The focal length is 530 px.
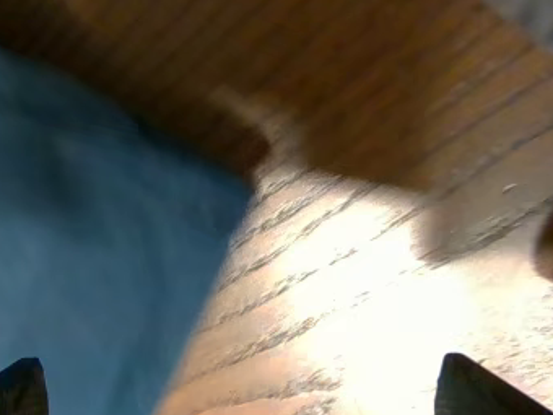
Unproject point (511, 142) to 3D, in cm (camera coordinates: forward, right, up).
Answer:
(10.6, 4.6, 1.3)

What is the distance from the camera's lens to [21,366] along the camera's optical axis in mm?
85

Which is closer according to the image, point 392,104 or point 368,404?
point 392,104

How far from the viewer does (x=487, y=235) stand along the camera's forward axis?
11.4cm

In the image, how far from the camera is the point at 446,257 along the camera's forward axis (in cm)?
11.7

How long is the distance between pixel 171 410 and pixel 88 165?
2.90 inches

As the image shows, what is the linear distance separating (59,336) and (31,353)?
1.3 cm

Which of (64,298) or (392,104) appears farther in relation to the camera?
(64,298)

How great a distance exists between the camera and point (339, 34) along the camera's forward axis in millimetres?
103

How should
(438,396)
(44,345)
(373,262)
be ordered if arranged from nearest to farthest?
(438,396)
(373,262)
(44,345)

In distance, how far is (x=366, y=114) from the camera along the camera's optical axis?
108 millimetres

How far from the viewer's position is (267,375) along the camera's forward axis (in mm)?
137

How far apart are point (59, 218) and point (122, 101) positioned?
3.6 cm

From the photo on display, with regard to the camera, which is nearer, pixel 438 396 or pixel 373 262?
pixel 438 396

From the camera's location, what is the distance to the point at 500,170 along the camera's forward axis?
10.8 centimetres

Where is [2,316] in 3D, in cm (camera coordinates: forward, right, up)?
(14.3, -7.7, -3.1)

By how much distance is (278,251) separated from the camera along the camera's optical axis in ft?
0.402

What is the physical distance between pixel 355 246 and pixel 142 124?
0.179 feet

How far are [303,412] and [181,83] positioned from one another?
89 millimetres

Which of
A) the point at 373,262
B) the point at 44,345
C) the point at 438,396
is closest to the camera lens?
the point at 438,396

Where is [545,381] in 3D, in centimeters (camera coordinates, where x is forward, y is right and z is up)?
(12.5, 6.1, -4.0)

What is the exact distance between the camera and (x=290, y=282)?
0.125 m

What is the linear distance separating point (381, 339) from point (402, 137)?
0.161 feet
